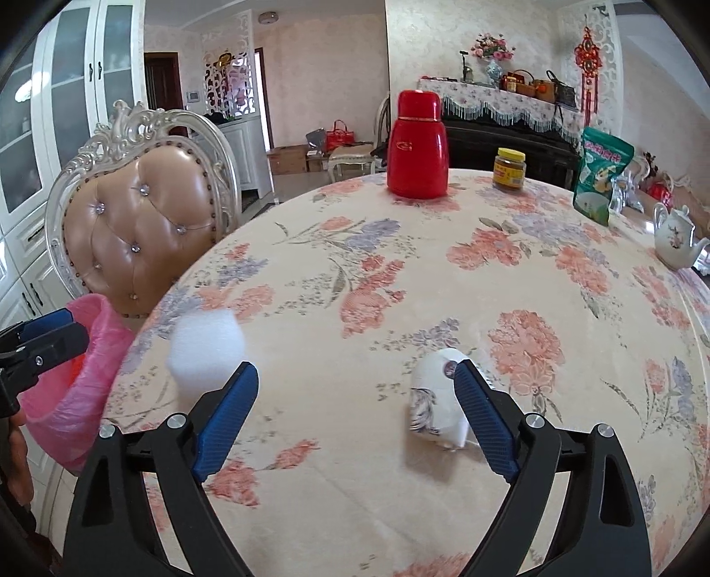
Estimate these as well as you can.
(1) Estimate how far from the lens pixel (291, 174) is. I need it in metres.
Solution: That's 3.684 m.
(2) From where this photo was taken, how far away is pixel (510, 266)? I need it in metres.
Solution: Estimated at 0.348 m.
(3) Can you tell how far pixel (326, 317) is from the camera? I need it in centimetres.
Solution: About 28.8 cm from the camera.
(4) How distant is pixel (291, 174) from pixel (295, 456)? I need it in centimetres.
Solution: They're about 408.4 cm apart.
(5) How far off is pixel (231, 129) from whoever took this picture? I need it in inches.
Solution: Its depth is about 98.5 in.
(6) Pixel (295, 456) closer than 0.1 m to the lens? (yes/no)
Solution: no
